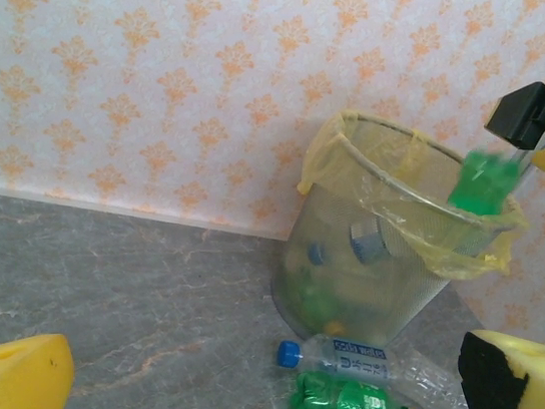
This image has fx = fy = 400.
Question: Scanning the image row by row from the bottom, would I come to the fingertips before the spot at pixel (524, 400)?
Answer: No.

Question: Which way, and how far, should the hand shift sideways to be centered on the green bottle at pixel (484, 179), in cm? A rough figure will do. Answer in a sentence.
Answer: The arm's lateral step to align the jaws with the green bottle at pixel (484, 179) is 24 centimeters right.

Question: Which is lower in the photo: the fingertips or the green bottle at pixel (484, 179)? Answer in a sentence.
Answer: In the photo, the fingertips appear lower than the green bottle at pixel (484, 179).

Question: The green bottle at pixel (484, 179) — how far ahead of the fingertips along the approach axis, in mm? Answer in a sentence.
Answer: The remaining forward travel before the fingers are even with the green bottle at pixel (484, 179) is 335 millimeters.

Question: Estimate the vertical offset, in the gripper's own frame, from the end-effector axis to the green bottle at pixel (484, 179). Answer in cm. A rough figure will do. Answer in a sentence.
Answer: The up/down move of the end effector in its own frame that lines it up with the green bottle at pixel (484, 179) is 9 centimeters down.

